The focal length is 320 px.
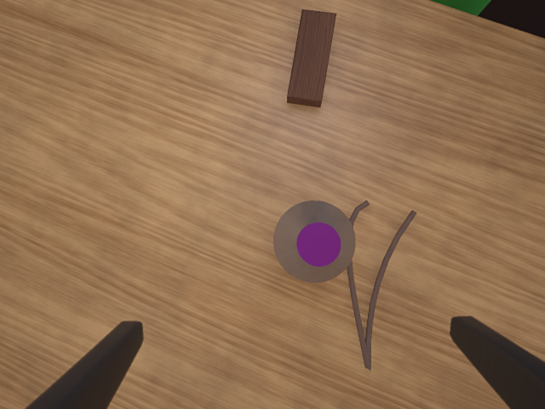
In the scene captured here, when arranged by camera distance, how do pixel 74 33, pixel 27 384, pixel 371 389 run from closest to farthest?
pixel 371 389
pixel 27 384
pixel 74 33

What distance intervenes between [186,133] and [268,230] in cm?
15.4

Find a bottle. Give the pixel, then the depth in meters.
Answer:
(314, 241), 0.219 meters

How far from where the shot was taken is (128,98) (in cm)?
39.7

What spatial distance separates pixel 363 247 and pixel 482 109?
0.210m

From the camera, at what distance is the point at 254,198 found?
37.9 cm

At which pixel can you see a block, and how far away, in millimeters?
(311,58), 366 millimeters

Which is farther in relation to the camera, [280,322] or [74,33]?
[74,33]

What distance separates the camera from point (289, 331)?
0.366m

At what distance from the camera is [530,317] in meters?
0.352

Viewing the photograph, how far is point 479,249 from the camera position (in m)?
0.360

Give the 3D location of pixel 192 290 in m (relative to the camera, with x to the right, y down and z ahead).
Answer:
(-0.094, 0.100, 0.376)

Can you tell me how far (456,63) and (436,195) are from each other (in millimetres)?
157

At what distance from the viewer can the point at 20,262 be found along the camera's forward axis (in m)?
0.391

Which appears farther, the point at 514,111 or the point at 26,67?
the point at 26,67

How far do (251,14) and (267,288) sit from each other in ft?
1.089

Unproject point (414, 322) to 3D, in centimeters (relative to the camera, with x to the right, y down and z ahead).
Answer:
(15.8, 13.2, 35.9)

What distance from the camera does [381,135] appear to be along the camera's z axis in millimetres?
375

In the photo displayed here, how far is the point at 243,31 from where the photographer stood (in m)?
0.394
